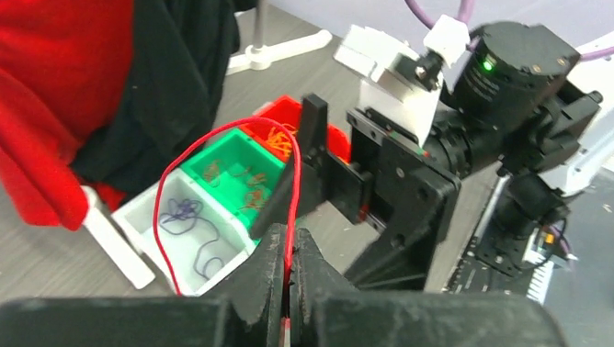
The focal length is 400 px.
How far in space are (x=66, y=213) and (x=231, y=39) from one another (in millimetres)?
404

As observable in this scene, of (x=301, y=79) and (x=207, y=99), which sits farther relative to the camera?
(x=301, y=79)

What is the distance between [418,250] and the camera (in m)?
0.246

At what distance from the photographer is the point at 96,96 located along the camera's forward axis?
53.6 cm

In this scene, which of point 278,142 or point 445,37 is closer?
point 445,37

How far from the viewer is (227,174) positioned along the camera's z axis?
69.7 centimetres

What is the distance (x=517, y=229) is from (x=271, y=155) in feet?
1.387

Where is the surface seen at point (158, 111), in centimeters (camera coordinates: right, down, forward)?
(-16.0, -6.7, 42.3)

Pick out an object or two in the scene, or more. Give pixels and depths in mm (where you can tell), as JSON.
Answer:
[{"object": "red cable", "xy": [297, 179]}, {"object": "white bin", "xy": [141, 220], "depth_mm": 587}]

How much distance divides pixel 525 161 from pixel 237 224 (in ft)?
1.212

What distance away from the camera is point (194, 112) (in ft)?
1.418

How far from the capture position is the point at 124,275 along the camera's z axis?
0.571m

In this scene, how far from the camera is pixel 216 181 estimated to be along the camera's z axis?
68.4 centimetres

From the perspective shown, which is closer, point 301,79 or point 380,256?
point 380,256

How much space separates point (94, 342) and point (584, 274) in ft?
2.624

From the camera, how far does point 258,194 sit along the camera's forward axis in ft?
2.229

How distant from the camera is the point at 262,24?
80.2 centimetres

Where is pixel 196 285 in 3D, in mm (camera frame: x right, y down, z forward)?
(-162, 165, 571)
